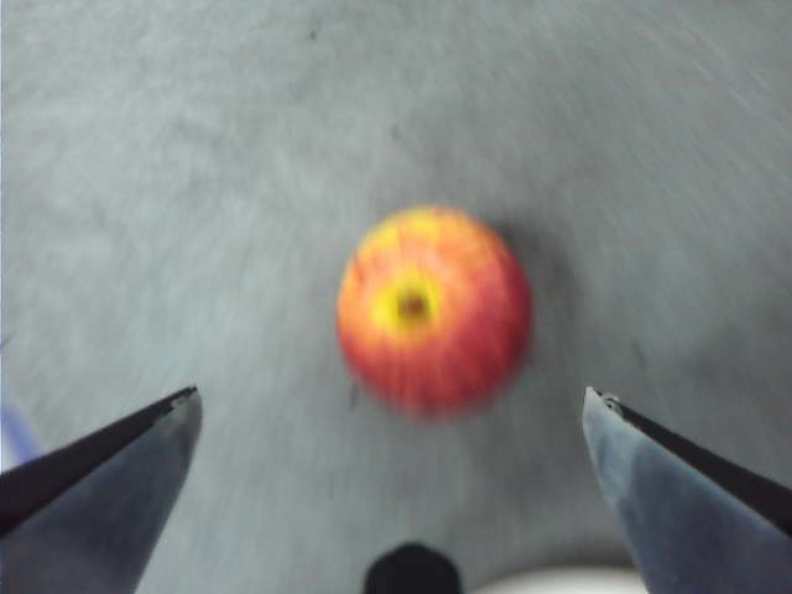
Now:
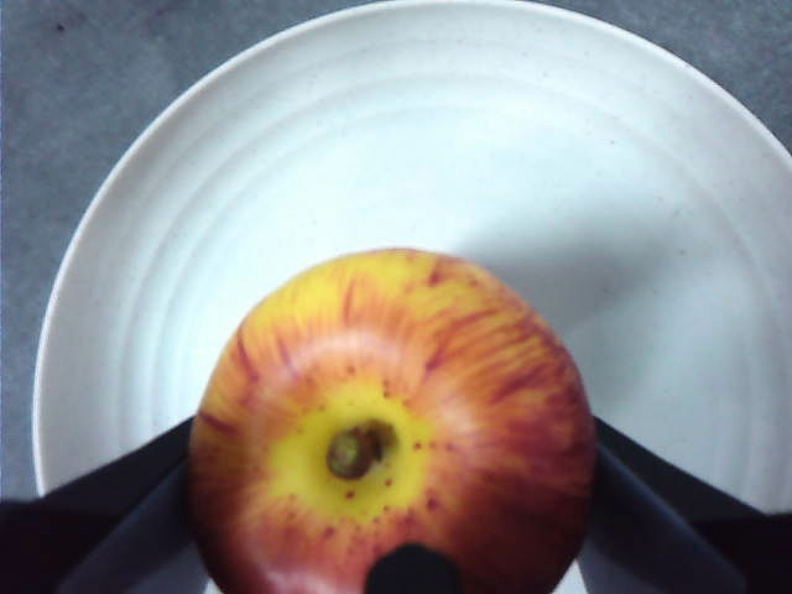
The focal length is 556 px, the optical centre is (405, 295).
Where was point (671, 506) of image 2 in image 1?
on the gripper
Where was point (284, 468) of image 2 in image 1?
moved
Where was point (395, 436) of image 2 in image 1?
moved
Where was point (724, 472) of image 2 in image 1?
out of view
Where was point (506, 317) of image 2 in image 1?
moved
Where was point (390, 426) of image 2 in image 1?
moved
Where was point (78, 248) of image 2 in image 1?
out of view
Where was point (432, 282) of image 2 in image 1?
moved
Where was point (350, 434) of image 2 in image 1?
moved
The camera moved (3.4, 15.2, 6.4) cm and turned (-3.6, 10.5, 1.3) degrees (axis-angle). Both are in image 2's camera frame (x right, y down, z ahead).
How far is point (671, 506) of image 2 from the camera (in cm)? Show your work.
Match in image 1: it moves with the camera, so can't triangulate
Depth ≈ 8.4 cm
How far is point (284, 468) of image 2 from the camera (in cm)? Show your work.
Match in image 1: it moved, so can't triangulate
Depth ≈ 8.5 cm
